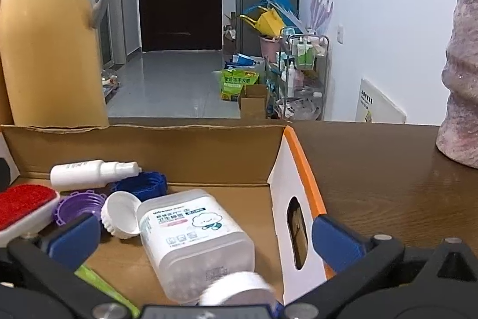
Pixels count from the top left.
Compared with the spot now at the image centre, does the white bottle at (80, 175) slip out of the picture later or earlier when the camera turns right?
(a) earlier
(b) later
-> (a)
Poking the purple cap at (85, 201) so it moves away from the image's vertical centre line: left or right side?
(a) right
(b) left
-> (a)
